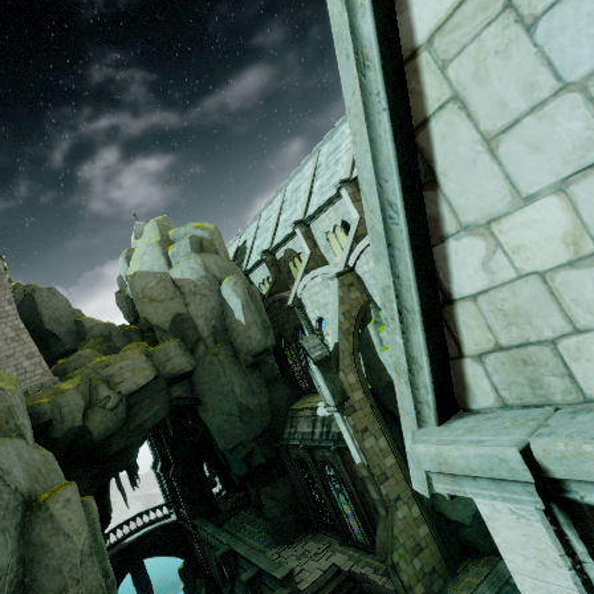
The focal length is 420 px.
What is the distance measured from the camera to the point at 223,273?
29.9 meters

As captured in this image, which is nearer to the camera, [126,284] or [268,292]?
[268,292]

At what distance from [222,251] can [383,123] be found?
97.6 ft

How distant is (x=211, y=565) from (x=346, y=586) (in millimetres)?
19209

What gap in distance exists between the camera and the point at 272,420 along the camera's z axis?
97.7 feet

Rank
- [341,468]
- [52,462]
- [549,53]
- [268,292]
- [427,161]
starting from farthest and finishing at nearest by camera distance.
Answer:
[268,292]
[341,468]
[52,462]
[427,161]
[549,53]

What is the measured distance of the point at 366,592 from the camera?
23.4m

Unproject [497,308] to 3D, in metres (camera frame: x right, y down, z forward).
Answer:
(1.08, 0.04, 2.46)

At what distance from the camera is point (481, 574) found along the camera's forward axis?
21.4 m

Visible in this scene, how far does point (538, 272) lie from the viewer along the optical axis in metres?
2.21

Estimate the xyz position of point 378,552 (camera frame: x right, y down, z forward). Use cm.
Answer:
(350, 1128, 2107)

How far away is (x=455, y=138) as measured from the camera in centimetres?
226

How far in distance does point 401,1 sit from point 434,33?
0.29m

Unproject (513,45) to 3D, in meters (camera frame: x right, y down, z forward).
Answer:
(0.97, -1.14, 1.89)

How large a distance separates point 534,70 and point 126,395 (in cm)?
2764

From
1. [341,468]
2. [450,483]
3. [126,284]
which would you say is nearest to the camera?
[450,483]

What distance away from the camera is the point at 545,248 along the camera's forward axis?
7.04ft

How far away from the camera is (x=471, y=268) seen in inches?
97.8

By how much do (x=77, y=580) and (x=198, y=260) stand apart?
18.7 m

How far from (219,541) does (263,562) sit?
843 centimetres

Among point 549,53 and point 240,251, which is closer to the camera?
point 549,53

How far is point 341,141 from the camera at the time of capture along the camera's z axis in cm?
3040
